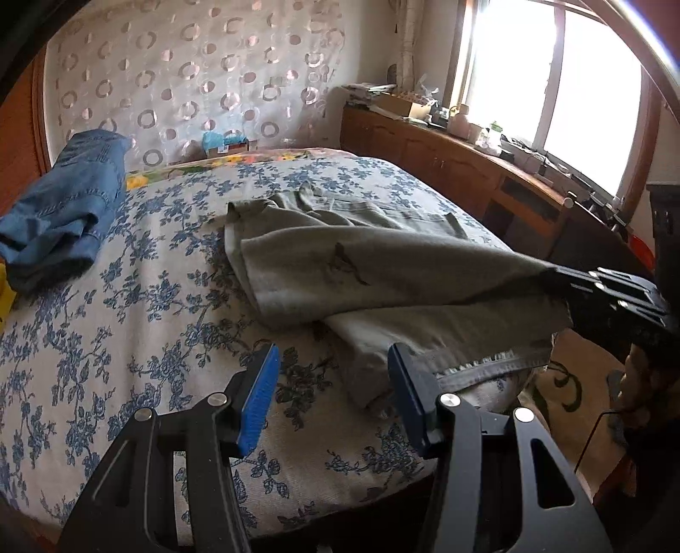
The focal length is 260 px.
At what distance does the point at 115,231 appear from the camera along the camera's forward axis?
240 mm

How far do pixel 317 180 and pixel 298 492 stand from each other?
37.8 cm

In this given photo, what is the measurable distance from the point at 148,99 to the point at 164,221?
177.9 centimetres

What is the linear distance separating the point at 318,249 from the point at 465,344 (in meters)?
0.136

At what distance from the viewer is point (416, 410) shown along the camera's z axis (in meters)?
0.072

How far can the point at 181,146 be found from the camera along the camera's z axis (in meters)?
1.467

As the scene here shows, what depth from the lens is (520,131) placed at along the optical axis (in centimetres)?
115.2

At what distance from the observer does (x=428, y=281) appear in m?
0.195

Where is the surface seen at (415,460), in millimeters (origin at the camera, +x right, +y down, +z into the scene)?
(47, 100, 121)

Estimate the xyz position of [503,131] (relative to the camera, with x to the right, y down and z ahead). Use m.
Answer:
(1.116, -1.010, 1.235)

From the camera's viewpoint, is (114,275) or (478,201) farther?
(478,201)

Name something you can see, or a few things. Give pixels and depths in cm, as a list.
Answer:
- blue-flowered cover (128, 340): 14.8 cm
- grey-green cotton pants (382, 273): 20.0 cm

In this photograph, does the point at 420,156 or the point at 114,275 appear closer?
the point at 114,275

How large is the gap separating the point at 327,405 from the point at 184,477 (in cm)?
9.6

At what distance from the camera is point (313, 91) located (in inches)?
63.94

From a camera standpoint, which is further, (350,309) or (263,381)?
(350,309)

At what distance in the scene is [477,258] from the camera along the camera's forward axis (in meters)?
0.186

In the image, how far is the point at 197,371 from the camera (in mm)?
144
